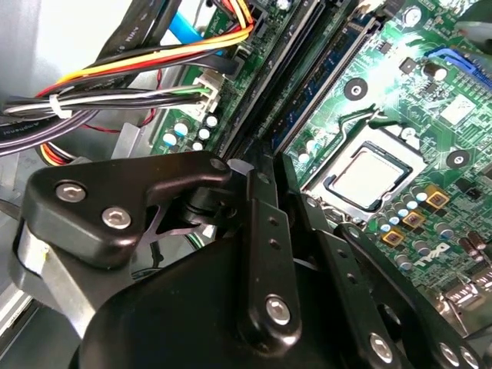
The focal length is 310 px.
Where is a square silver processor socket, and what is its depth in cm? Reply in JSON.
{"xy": [373, 165], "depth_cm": 17.4}
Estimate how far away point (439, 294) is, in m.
0.232
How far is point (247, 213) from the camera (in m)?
0.097
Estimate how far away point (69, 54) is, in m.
0.177
